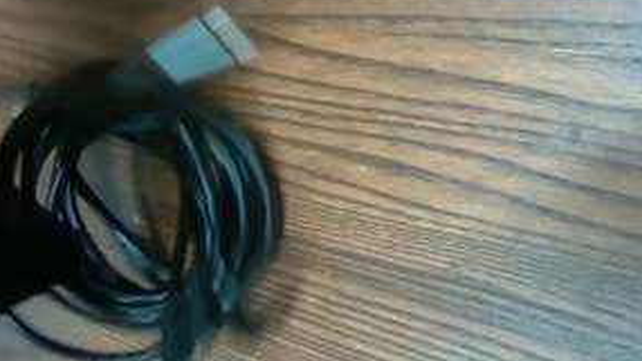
1. How much jaw opening does the pale connector plug require? (Unit: inches)
0.9 inches
2. What depth does the camera see the pale connector plug at? (Unit: inches)
10.3 inches
